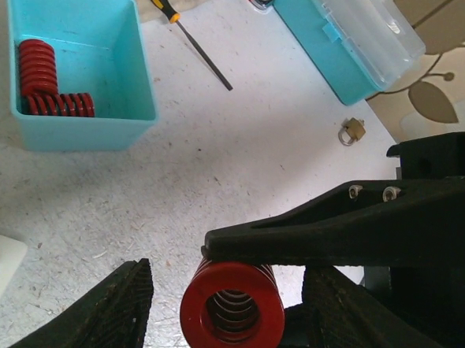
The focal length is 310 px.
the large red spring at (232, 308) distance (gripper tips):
0.9cm
